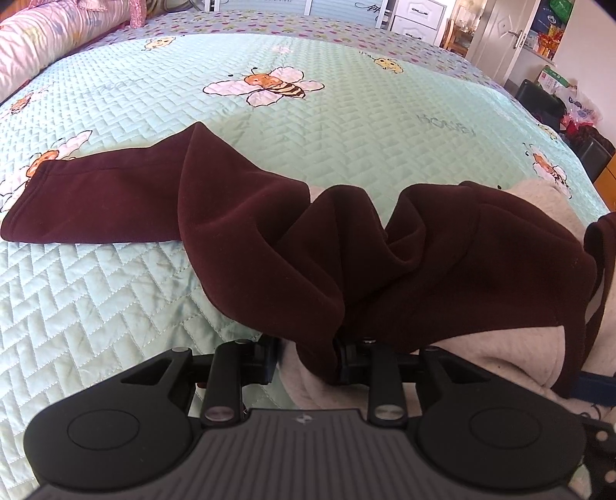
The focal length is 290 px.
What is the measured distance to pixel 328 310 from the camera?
0.103 m

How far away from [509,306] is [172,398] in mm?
131

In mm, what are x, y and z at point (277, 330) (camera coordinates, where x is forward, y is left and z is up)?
(102, 9, -26)

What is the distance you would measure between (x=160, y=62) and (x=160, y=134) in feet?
0.994

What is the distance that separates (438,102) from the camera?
437 millimetres

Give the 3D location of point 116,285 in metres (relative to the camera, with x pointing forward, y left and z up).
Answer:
(0.150, 0.116, -0.016)

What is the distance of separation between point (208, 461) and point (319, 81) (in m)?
0.462

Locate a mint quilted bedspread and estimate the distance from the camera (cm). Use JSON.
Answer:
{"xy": [346, 134], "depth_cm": 28.6}

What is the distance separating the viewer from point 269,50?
1.529 feet

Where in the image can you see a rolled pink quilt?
(46, 34)

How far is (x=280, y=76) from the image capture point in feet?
1.227

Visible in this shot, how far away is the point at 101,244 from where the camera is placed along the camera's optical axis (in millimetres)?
165

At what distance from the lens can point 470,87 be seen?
597 mm

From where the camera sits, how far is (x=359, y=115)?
32.2 cm

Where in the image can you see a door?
(500, 34)

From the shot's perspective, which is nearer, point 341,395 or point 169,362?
point 169,362

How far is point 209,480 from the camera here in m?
0.037

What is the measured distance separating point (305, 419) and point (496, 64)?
2892 millimetres

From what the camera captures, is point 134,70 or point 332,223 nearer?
point 332,223

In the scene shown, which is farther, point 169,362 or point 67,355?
point 67,355
